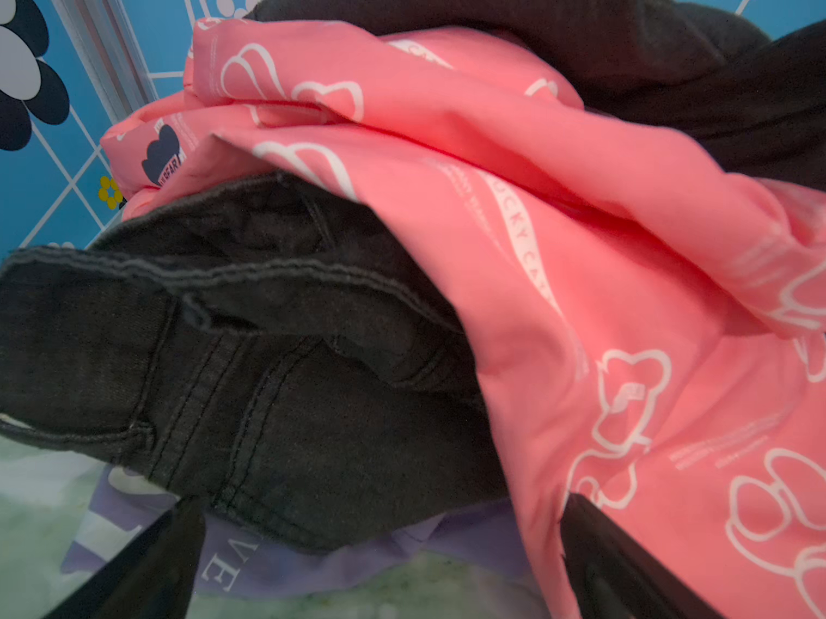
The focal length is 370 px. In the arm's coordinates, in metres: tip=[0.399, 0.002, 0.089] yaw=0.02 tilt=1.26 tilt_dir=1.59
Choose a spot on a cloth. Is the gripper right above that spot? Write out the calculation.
Cloth: at (250, 565)
Where the gripper would land: (373, 578)
Error right in the picture ≈ -0.044 m
Error up in the picture ≈ 0.001 m
Picture right, in the arm's axes = (cos(yaw), sin(yaw)) = (cos(0.02), sin(0.02)) = (1.000, 0.020)
Picture up, in the arm's axes = (-sin(yaw), cos(yaw)) = (-0.020, 1.000)
Move = error right × picture right + error up × picture up = -0.044 × (1.000, 0.020) + 0.001 × (-0.020, 1.000) = (-0.044, 0.000) m
New position = tip + move = (0.399, 0.002) + (-0.044, 0.000) = (0.355, 0.002) m
Distance to move = √((-0.044)² + 0.000²) = 0.044 m
Lined up (within 0.02 m)? 0.044 ≥ 0.02, so no
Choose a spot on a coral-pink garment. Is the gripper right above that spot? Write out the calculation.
Coral-pink garment: at (649, 284)
Where the gripper would land: (373, 578)
Error right in the picture ≈ 0.074 m
Error up in the picture ≈ 0.040 m
Picture right, in the arm's axes = (cos(yaw), sin(yaw)) = (cos(0.02), sin(0.02)) = (1.000, 0.020)
Picture up, in the arm's axes = (-sin(yaw), cos(yaw)) = (-0.020, 1.000)
Move = error right × picture right + error up × picture up = 0.074 × (1.000, 0.020) + 0.040 × (-0.020, 1.000) = (0.073, 0.041) m
New position = tip + move = (0.399, 0.002) + (0.073, 0.041) = (0.472, 0.043) m
Distance to move = √(0.073² + 0.041²) = 0.084 m
Lined up (within 0.02 m)? 0.084 ≥ 0.02, so no
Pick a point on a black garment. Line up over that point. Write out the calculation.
Black garment: at (163, 359)
Where the gripper would land: (373, 578)
Error right in the picture ≈ -0.086 m
Error up in the picture ≈ 0.062 m
Picture right, in the arm's axes = (cos(yaw), sin(yaw)) = (cos(0.02), sin(0.02)) = (1.000, 0.020)
Picture up, in the arm's axes = (-sin(yaw), cos(yaw)) = (-0.020, 1.000)
Move = error right × picture right + error up × picture up = -0.086 × (1.000, 0.020) + 0.062 × (-0.020, 1.000) = (-0.087, 0.060) m
New position = tip + move = (0.399, 0.002) + (-0.087, 0.060) = (0.312, 0.062) m
Distance to move = √((-0.087)² + 0.060²) = 0.106 m
Lined up already (within 0.02 m)? 0.106 ≥ 0.02, so no
